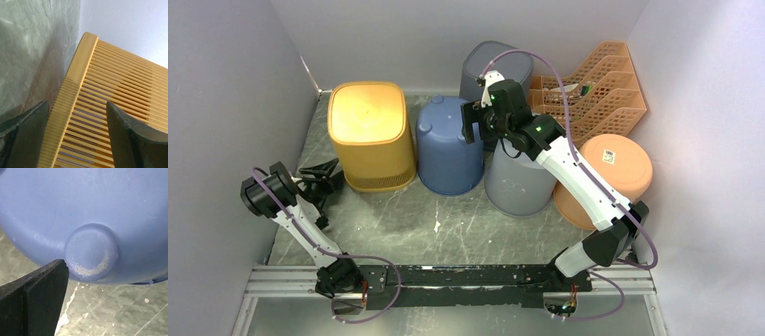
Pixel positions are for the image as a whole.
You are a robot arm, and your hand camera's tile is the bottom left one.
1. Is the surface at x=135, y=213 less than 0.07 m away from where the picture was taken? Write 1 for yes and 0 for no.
0
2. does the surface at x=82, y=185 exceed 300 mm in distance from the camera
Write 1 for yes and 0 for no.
0
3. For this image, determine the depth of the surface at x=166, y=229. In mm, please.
174
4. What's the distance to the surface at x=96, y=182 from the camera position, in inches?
7.1
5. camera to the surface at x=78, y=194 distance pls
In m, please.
0.185
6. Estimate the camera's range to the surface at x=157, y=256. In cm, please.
18.8
